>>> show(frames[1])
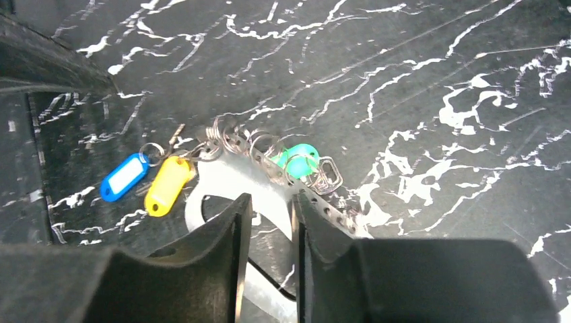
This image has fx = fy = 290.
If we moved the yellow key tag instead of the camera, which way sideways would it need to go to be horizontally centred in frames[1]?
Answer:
right
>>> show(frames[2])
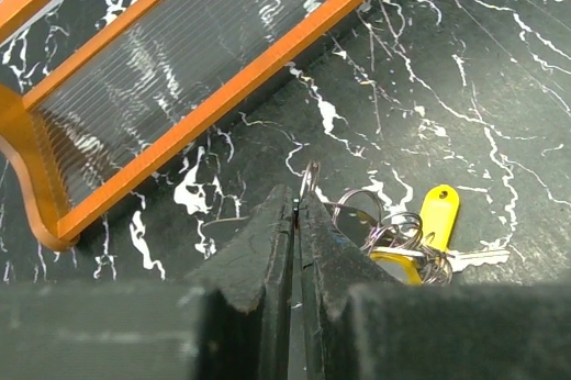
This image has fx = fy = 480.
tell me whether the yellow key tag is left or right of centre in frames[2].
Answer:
right
